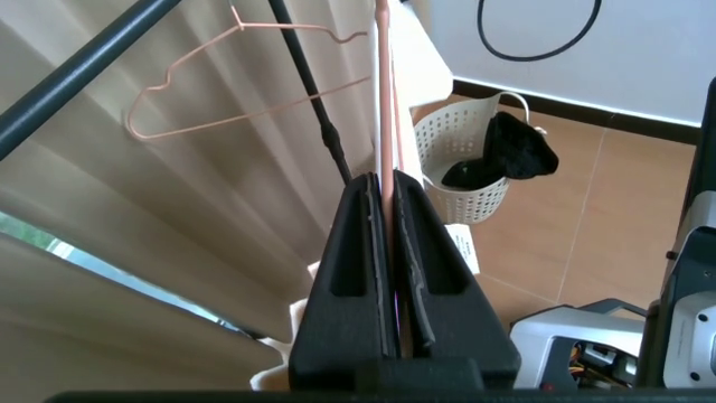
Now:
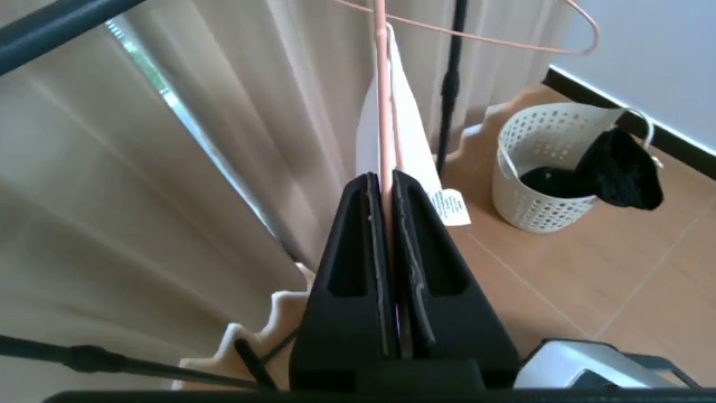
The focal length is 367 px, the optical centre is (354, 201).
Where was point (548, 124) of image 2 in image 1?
[446, 126]
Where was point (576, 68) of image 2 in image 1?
[453, 69]
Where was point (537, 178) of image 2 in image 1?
[456, 176]
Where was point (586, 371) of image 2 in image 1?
[556, 337]
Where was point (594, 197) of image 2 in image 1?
[504, 178]
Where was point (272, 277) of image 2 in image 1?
[241, 364]
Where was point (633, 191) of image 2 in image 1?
[532, 162]
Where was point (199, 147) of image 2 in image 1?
[105, 277]
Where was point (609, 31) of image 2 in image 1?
[465, 33]
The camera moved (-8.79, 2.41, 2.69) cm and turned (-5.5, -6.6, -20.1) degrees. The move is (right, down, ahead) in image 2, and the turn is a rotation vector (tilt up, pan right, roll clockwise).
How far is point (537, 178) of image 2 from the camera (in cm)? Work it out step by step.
Same point in image 1: (456, 176)
Lens distortion: small
With the camera's turn undone = (456, 176) rotated by (5.5, 6.6, 20.1) degrees = (512, 185)
Parallax in x = 512 - 537 = -25 px
Pixels from centre = 512 - 354 = 158 px
Depth = (focal length * move right - pixels from centre * move ahead) / parallax = (367 * (-8.79) - 158 * 2.69) / (-25) = (-3225.93 - 425.02) / (-25) = -3650.95 / (-25) = 146.0 cm
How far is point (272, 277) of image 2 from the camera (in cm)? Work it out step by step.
Same point in image 1: (241, 364)
Lens distortion: small
With the camera's turn undone = (241, 364) rotated by (5.5, 6.6, 20.1) degrees = (248, 281)
Parallax in x = 248 - 272 = -24 px
Pixels from centre = 248 - 354 = -106 px
Depth = (focal length * move right - pixels from centre * move ahead) / parallax = (367 * (-8.79) - (-106) * 2.69) / (-24) = (-3225.93 - (-285.14)) / (-24) = -2940.79 / (-24) = 122.5 cm
